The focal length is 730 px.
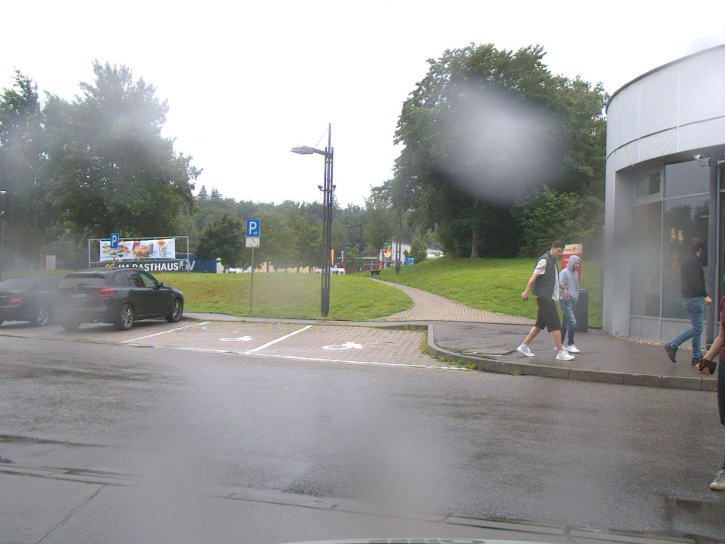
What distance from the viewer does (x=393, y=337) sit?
17.3 meters

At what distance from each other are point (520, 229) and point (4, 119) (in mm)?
36496

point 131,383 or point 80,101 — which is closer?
point 131,383

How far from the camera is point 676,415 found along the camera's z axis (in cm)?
798

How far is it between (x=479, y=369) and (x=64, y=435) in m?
6.62

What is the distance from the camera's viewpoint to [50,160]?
176ft

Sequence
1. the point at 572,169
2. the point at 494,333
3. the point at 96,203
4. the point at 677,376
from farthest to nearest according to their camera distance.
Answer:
the point at 96,203, the point at 572,169, the point at 494,333, the point at 677,376

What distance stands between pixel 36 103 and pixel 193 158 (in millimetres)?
11612

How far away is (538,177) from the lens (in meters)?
44.0

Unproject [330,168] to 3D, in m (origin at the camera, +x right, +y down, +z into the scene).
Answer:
(-1.02, -3.11, 23.24)

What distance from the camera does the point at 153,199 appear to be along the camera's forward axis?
53333 millimetres

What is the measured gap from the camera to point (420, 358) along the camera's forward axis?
13311 millimetres

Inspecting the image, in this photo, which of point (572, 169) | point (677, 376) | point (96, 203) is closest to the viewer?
point (677, 376)

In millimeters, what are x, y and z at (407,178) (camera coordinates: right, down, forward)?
(2838, -5582, 45715)

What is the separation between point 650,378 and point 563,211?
31462 millimetres

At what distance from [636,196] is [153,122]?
1747 inches

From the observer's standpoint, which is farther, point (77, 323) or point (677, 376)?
point (77, 323)

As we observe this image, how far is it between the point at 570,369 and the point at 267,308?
16.6m

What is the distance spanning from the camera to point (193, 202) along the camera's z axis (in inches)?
2192

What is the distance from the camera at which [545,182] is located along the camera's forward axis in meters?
44.4

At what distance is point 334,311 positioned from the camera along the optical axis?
24.4m

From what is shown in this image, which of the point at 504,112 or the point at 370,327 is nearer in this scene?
the point at 370,327

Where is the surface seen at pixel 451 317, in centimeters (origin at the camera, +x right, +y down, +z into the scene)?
(260, 126, 2134)
